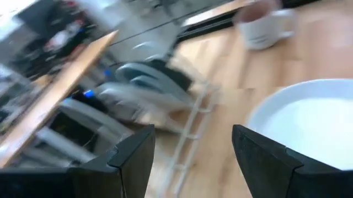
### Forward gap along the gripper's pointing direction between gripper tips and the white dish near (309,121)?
17.1 cm

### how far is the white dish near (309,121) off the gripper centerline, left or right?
right 20.9 cm

